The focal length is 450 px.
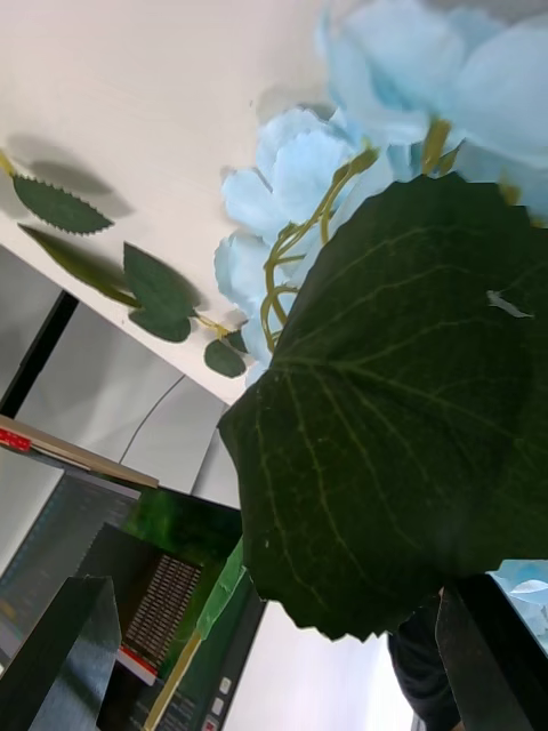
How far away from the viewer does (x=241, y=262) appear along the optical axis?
0.590ft

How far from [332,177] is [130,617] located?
1.31 metres

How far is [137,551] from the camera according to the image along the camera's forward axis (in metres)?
1.29

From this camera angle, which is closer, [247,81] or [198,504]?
[247,81]

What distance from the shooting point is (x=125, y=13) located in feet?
0.39

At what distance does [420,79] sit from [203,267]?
0.14m

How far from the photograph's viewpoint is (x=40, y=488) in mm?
1754

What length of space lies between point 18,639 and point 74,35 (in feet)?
5.49

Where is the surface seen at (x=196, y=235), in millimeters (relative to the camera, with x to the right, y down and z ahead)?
(-32, -58, 199)

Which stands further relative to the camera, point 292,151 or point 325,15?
point 292,151

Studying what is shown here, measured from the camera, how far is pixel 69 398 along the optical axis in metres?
1.84

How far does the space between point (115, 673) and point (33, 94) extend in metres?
1.30

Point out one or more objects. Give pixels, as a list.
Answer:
- big leaf (400,400)

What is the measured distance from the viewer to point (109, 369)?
197.3cm

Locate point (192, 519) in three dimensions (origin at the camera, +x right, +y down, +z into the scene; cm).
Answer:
(-21.1, 42.4, 124.8)

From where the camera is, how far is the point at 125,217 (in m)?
0.20

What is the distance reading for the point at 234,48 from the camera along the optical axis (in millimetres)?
117

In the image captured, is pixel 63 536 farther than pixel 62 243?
Yes
